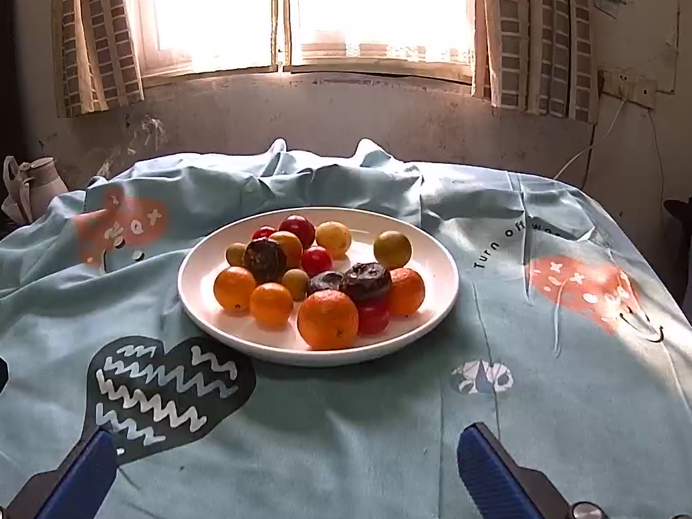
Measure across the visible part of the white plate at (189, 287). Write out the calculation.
Real size ≈ 24.4 cm
Edge pixels: (178, 286), (457, 286)
Size in pixels = 457 - 178 = 279 px
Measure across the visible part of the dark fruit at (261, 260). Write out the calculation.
Real size ≈ 3.9 cm
Edge pixels: (244, 263), (285, 257)
Size in pixels = sqrt((285 - 244)^2 + (263 - 257)^2) = 41 px
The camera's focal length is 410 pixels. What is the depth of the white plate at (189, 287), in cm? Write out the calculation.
Depth = focal length * real size / size in pixels = 410 * 24.4 / 279 = 35.9 cm
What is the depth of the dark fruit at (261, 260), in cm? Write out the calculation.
Depth = focal length * real size / size in pixels = 410 * 3.9 / 41 = 39.0 cm
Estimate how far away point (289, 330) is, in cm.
33.5
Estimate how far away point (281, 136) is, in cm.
115.2
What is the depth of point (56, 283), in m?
0.39
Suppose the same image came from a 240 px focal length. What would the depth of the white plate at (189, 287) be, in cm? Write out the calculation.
Depth = focal length * real size / size in pixels = 240 * 24.4 / 279 = 21.0 cm
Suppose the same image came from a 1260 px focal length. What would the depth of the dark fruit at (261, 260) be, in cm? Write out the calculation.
Depth = focal length * real size / size in pixels = 1260 * 3.9 / 41 = 119.9 cm
